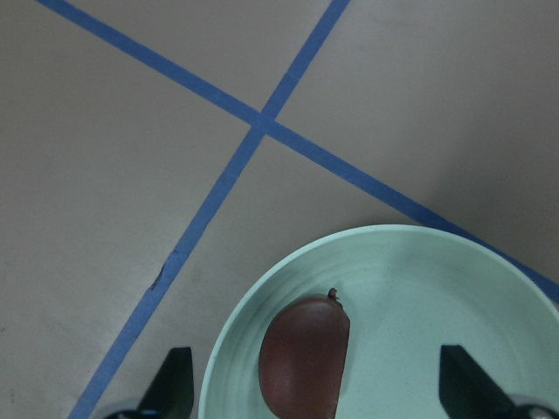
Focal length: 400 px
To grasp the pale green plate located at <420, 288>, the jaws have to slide right.
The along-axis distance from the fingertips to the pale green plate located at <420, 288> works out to 7.0 cm.
